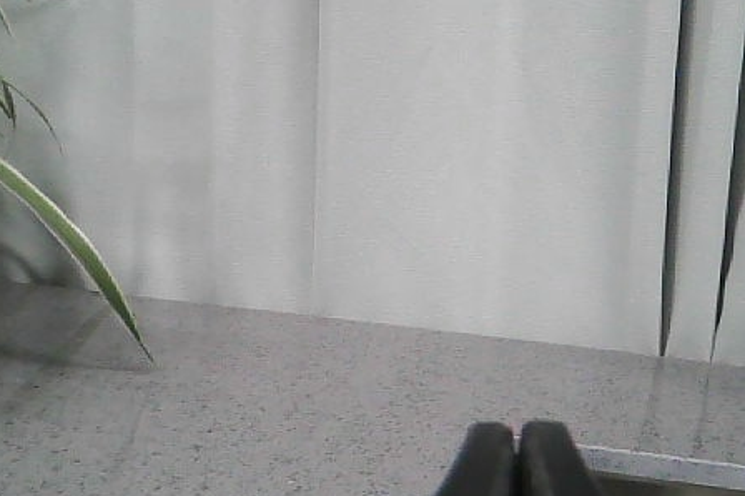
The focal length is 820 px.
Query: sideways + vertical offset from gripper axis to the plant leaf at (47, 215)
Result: left: 239 mm; down: 82 mm
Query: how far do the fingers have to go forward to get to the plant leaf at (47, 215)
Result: 351 mm
